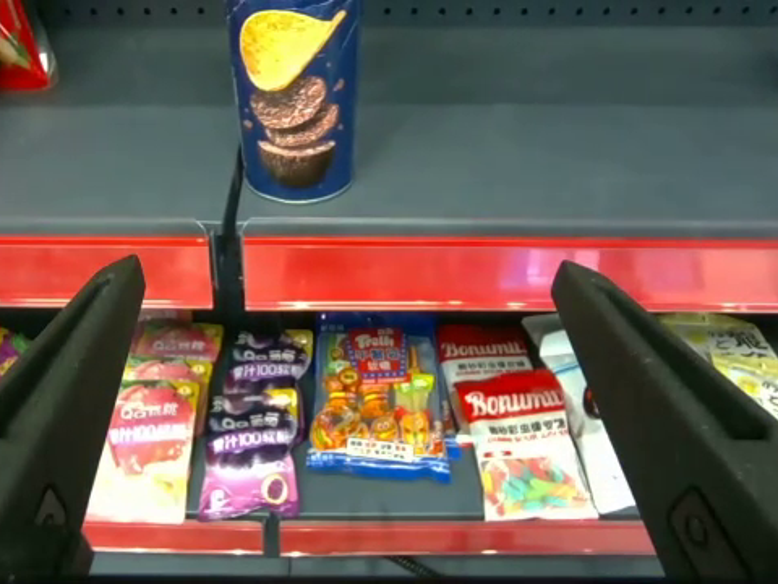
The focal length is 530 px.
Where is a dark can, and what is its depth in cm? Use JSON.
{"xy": [292, 34], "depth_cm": 23.2}
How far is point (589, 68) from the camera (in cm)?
42.0
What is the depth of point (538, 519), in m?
0.58
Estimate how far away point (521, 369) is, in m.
0.67
